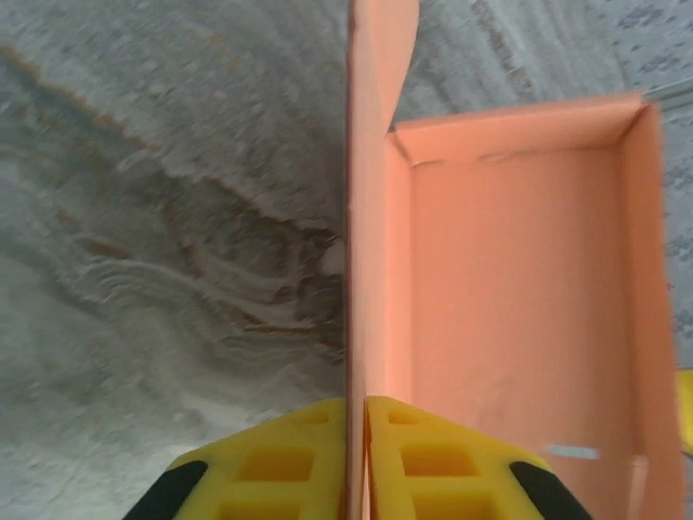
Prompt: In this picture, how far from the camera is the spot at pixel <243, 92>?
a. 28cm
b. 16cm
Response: b

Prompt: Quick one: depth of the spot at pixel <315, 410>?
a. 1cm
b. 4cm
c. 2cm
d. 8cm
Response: d

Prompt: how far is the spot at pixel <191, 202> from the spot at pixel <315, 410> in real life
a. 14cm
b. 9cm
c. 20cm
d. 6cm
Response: b

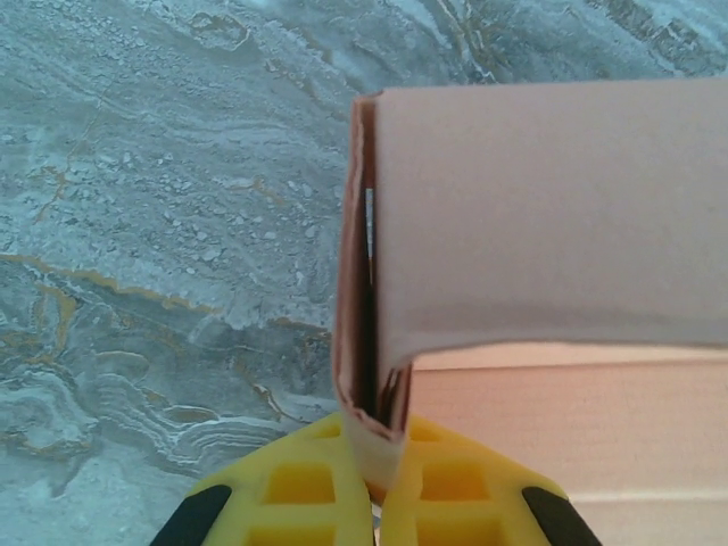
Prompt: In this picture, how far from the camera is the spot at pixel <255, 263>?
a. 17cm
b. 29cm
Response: a

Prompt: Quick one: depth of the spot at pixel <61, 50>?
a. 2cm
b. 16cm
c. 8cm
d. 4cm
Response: b

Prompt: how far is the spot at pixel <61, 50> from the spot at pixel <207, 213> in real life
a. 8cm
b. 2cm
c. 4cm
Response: a

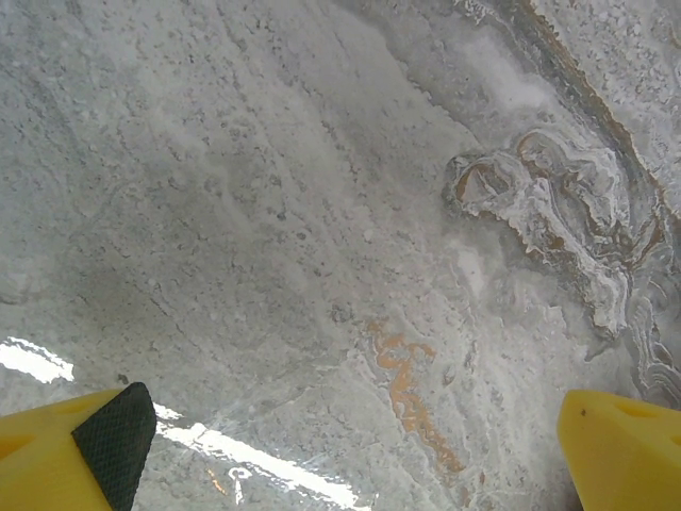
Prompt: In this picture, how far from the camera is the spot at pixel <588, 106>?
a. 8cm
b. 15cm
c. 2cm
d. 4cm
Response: b

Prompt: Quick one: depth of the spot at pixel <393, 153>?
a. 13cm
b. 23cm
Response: a

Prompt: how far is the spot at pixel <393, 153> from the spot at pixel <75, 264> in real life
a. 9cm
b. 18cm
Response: a

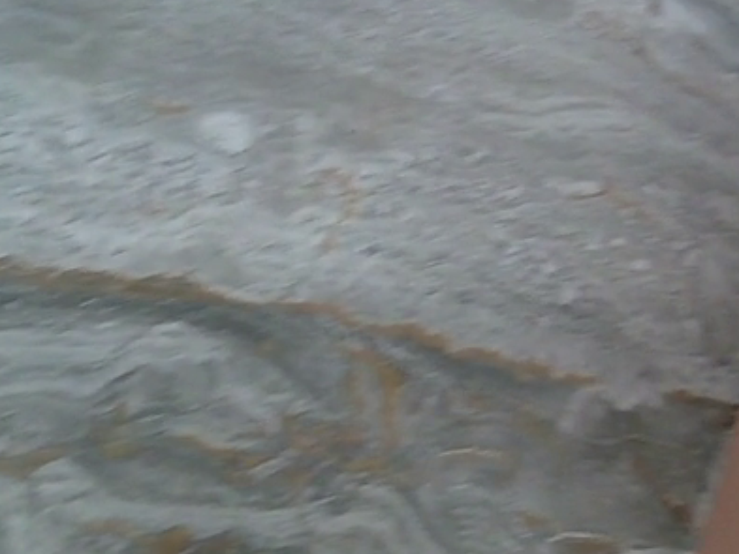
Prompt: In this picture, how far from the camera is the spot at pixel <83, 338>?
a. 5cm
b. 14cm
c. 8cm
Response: b

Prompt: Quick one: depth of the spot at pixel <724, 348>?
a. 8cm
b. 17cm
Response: b

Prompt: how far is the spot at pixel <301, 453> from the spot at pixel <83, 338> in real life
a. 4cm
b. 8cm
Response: a

